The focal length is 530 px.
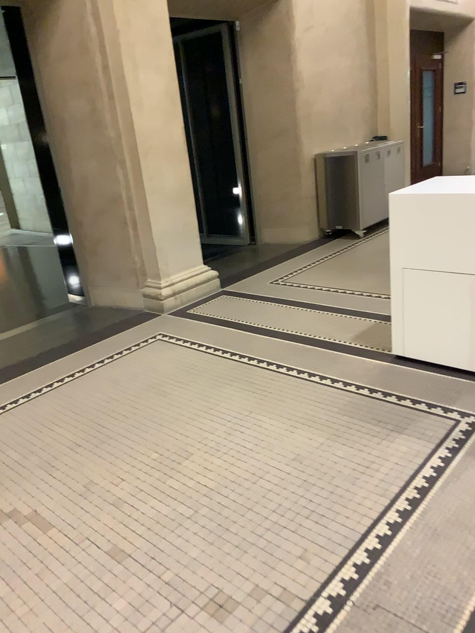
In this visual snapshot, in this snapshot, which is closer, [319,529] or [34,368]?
[319,529]

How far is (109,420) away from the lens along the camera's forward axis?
9.54 ft

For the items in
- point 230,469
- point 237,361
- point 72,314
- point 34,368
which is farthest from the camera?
point 72,314

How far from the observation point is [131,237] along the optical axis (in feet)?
15.0

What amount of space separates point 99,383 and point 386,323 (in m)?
2.01

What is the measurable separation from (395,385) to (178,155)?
8.97ft

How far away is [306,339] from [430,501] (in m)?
1.74

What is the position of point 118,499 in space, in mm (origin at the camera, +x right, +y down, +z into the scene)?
(-503, 812, 2256)

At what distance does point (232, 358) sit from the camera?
3.50 m

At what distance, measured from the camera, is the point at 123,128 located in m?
4.22

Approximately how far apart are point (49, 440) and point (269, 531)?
1.38m

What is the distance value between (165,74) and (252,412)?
2903 millimetres

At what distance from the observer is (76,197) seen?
180 inches

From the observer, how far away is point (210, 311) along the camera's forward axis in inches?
173

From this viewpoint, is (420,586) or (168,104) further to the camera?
(168,104)

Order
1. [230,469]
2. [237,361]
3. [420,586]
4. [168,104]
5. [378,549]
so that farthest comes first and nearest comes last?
[168,104] > [237,361] > [230,469] > [378,549] > [420,586]

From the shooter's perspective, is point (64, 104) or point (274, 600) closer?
point (274, 600)

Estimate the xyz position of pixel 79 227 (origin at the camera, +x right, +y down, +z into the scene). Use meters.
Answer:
(-1.40, -0.73, 4.68)

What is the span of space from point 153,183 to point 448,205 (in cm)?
251

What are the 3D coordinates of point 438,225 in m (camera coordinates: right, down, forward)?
(1.05, -0.44, 2.74)

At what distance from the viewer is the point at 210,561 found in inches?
73.8

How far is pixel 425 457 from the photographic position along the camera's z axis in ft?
7.43

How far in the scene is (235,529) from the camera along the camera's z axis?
201 centimetres
